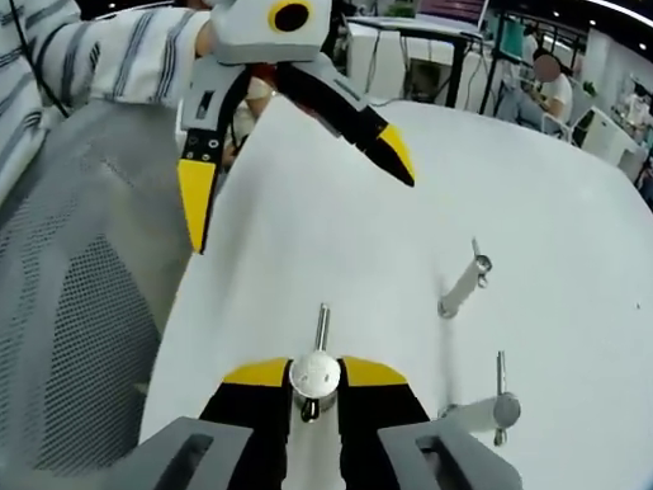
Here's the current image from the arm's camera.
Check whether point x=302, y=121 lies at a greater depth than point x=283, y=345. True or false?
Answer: true
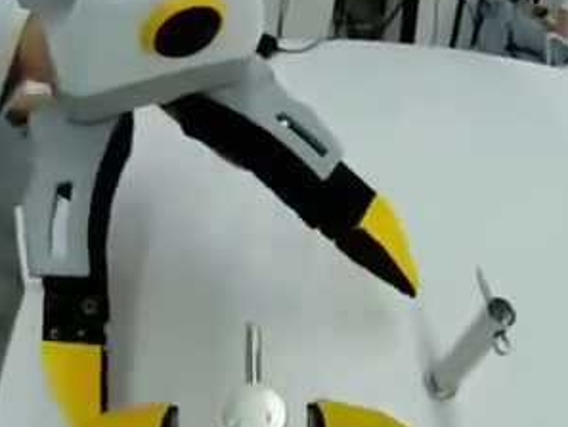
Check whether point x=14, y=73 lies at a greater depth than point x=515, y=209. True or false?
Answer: false
